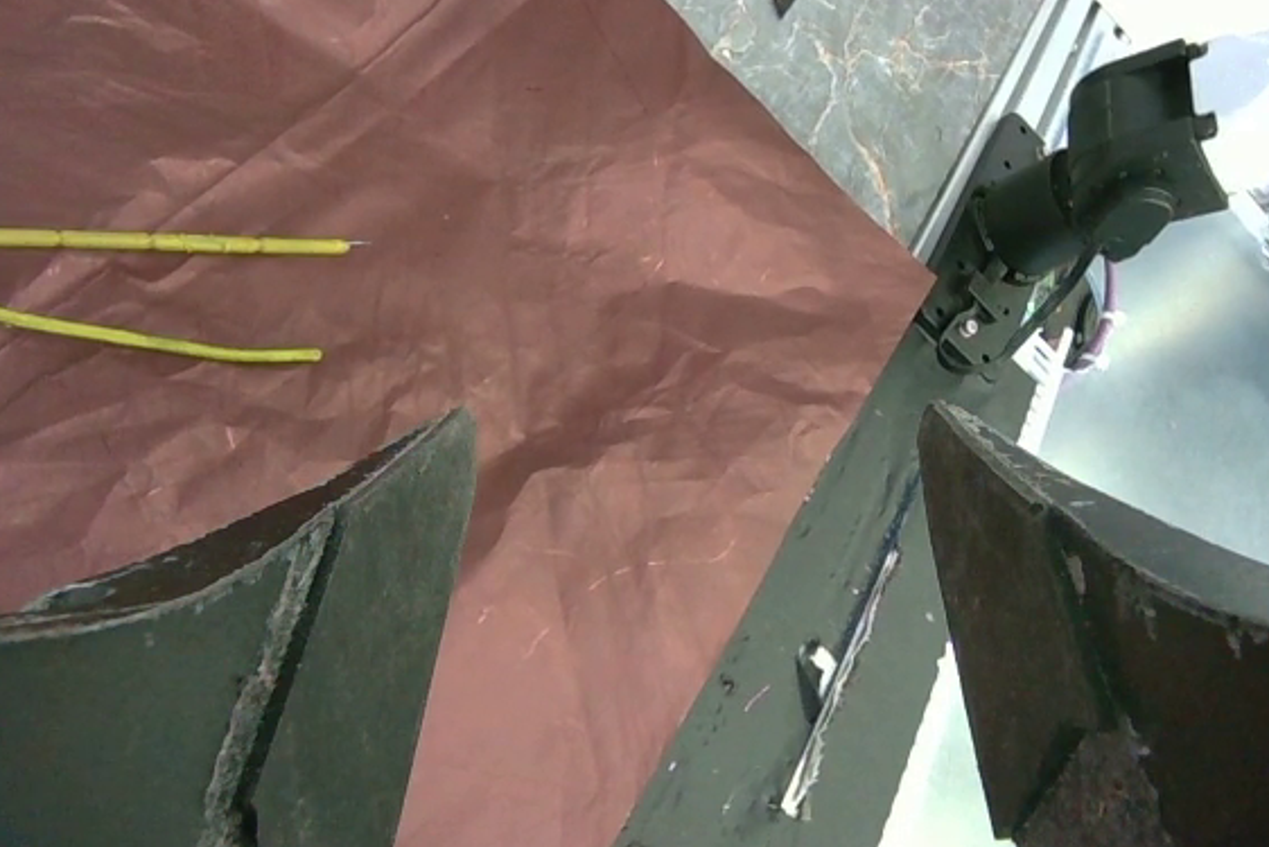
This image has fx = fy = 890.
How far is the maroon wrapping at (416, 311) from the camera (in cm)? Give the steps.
Real size ~ 36.2 cm
Edges: (41, 311), (908, 311)
Size in pixels = 908 - 41 = 867 px
Distance from the camera = focal length * real size / size in pixels = 890 * 36.2 / 867 = 37.2 cm
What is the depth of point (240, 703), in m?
0.07
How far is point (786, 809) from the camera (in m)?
0.36
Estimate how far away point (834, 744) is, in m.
0.39
